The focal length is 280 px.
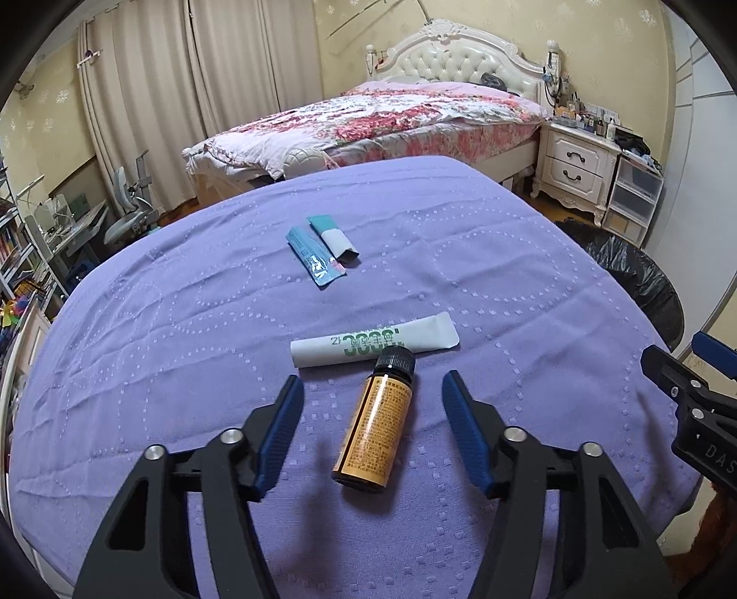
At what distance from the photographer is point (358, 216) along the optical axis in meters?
0.276

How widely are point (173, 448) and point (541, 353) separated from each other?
230 millimetres

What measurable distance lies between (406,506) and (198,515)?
0.361ft

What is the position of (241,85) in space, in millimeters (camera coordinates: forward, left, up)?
(1877, 1278, 2193)

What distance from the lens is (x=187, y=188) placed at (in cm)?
215.2

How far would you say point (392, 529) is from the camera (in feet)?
0.313

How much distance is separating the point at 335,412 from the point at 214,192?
1.788m

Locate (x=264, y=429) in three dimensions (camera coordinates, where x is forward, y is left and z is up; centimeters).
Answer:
(7.9, 3.4, -3.8)

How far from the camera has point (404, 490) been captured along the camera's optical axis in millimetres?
108

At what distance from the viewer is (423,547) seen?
0.088 m

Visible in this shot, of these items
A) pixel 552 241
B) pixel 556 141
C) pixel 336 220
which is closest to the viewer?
pixel 552 241

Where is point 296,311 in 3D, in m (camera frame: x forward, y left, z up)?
(0.193, 0.053, -0.001)

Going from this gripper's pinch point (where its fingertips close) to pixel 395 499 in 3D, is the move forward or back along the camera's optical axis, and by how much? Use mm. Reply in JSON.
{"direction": "back", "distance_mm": 25}

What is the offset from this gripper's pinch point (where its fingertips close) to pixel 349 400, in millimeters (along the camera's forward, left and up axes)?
(13, 12, -13)

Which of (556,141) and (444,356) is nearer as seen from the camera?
(444,356)

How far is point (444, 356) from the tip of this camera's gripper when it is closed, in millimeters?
48

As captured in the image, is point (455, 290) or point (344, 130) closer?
point (455, 290)

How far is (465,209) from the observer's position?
264 millimetres

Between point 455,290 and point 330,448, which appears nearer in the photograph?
point 330,448

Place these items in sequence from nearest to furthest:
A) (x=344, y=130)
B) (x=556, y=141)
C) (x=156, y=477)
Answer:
1. (x=156, y=477)
2. (x=344, y=130)
3. (x=556, y=141)

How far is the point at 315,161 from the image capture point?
506mm

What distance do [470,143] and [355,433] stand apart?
111.4 cm

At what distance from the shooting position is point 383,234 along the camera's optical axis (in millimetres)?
247

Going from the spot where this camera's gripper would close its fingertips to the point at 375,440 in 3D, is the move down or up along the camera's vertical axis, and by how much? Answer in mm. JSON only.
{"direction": "down", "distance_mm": 18}

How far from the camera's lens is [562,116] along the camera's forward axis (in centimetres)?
124.0

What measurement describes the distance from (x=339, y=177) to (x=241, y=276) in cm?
21.8

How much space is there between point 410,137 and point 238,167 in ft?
1.717
